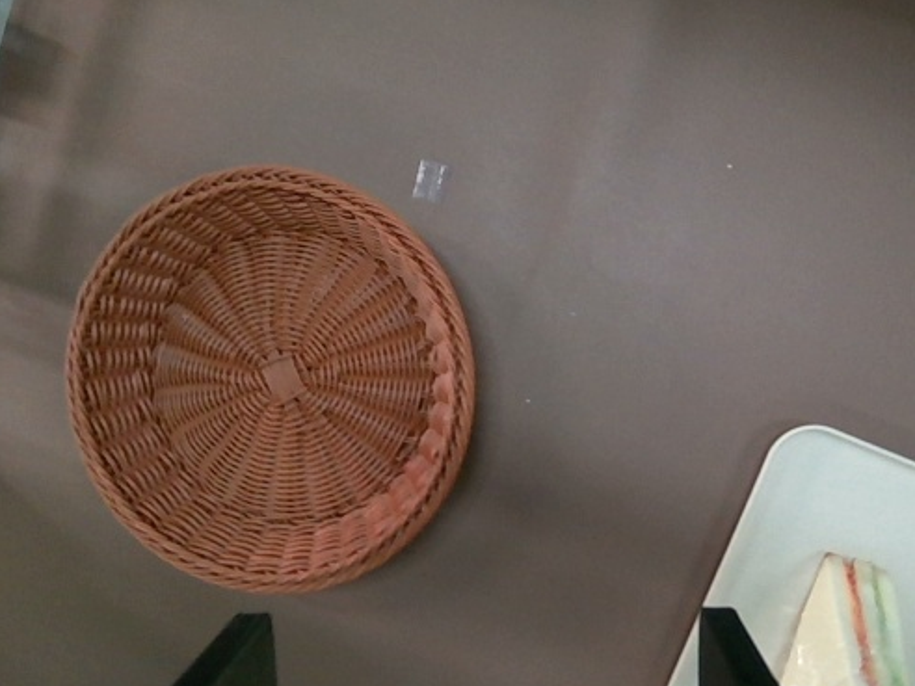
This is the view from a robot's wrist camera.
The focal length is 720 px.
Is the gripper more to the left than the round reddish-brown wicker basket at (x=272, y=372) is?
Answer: No.
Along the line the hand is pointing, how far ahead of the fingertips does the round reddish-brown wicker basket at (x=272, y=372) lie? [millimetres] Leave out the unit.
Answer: 374
